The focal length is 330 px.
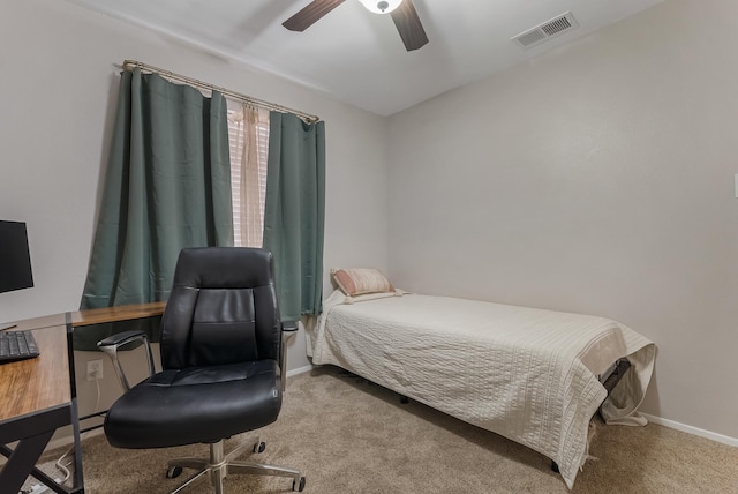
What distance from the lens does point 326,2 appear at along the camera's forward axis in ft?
5.27

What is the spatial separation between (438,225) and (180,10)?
8.00 ft

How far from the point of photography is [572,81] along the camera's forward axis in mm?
2297

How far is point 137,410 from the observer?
1.16 meters

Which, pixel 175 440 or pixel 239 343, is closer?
pixel 175 440

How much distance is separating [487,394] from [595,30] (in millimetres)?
2421

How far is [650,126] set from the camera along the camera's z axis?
199 centimetres

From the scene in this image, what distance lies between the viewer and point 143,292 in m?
1.99

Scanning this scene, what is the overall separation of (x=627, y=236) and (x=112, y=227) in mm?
3141

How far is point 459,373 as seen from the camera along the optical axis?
1839mm

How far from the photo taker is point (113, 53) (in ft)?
6.53

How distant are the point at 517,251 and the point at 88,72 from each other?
120 inches

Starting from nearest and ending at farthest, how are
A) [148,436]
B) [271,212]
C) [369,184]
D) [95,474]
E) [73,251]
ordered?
[148,436]
[95,474]
[73,251]
[271,212]
[369,184]

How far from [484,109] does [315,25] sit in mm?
1493

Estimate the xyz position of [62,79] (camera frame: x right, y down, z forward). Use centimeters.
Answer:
(-171, -94, 183)

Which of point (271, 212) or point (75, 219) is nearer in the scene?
point (75, 219)

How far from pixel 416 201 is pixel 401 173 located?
362 mm

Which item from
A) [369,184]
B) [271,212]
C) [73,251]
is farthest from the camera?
[369,184]

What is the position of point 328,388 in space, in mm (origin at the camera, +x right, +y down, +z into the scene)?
(-318, 1096, 2553)

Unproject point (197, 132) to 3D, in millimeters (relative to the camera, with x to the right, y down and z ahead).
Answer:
(-1135, -760, 2180)

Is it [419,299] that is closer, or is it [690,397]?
[690,397]

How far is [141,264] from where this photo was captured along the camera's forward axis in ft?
6.40

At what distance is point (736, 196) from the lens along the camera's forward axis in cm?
174
